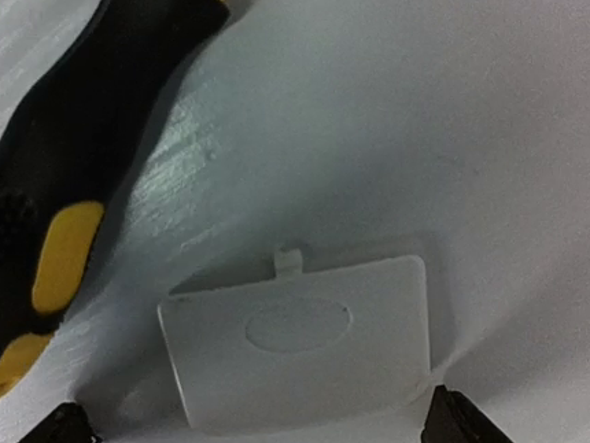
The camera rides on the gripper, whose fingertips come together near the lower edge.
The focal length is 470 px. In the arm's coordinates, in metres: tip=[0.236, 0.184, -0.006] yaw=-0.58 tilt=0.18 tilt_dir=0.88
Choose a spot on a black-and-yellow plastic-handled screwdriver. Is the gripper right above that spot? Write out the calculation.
Black-and-yellow plastic-handled screwdriver: pixel (48, 183)
Spot straight below the gripper: (254, 426)
Gap right in the picture ≈ -0.027 m
Gap up in the picture ≈ 0.061 m
Picture right, in the arm's axes = (cos(yaw), sin(yaw)) = (cos(-0.58), sin(-0.58)) = (0.836, -0.548)
Picture up, in the arm's axes = (-sin(yaw), cos(yaw)) = (0.548, 0.836)
Move = gap right * picture right + gap up * picture up = -0.027 * (0.836, -0.548) + 0.061 * (0.548, 0.836) = (0.011, 0.066) m
New position = tip + move = (0.236, 0.184) + (0.011, 0.066) = (0.247, 0.250) m
Distance to move = sqrt(0.011^2 + 0.066^2) = 0.067 m
Lined up (within 0.02 m)? 0.067 >= 0.02, so no
